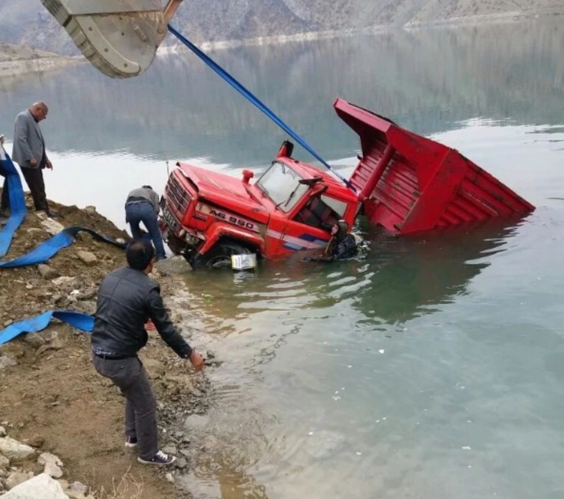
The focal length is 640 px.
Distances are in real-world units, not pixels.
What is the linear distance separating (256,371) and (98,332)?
7.86ft

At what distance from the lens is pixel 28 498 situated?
10.9 feet

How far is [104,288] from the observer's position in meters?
4.58

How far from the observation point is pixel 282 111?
2870cm

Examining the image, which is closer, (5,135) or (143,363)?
(143,363)

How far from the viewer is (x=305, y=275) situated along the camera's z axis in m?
9.42

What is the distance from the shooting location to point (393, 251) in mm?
10370

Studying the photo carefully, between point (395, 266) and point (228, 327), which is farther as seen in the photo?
point (395, 266)

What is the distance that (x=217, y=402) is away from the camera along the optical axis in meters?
5.98

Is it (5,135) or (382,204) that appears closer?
(382,204)

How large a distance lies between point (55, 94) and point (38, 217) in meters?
42.4

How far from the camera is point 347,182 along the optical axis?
38.4 feet

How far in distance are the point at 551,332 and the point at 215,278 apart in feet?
15.3

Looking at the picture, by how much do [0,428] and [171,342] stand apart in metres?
1.43

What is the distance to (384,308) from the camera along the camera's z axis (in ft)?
27.1

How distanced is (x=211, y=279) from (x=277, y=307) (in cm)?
147

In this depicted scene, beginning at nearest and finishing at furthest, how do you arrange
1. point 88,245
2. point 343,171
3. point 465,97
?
1. point 88,245
2. point 343,171
3. point 465,97

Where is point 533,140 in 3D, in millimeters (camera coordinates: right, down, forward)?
(6896, -2993, 17385)

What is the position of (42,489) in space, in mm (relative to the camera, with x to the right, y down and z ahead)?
(-1271, 1270, 3416)

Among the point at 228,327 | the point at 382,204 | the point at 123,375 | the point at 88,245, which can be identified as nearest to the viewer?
the point at 123,375

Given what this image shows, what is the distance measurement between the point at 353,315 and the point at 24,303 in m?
3.89

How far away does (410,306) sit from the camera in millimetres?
8290

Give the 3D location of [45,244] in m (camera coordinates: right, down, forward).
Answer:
(-3.11, -0.06, 8.43)
